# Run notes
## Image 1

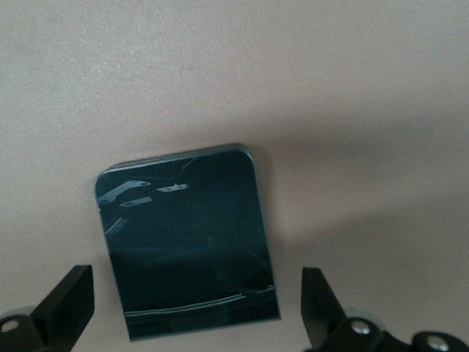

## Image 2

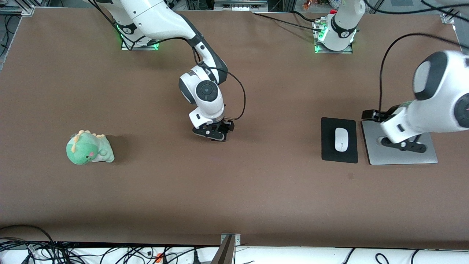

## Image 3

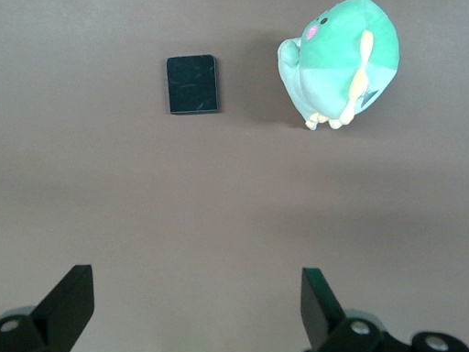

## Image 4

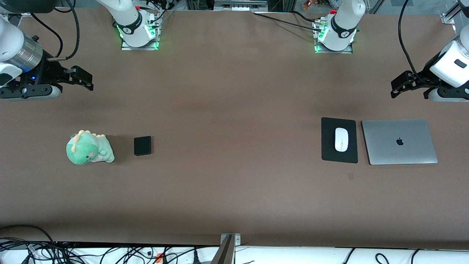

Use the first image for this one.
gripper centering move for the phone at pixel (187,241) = 6 mm left and 18 mm up
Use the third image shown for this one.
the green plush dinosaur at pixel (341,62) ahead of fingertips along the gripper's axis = 204 mm
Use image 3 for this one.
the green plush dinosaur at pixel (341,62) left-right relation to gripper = Right
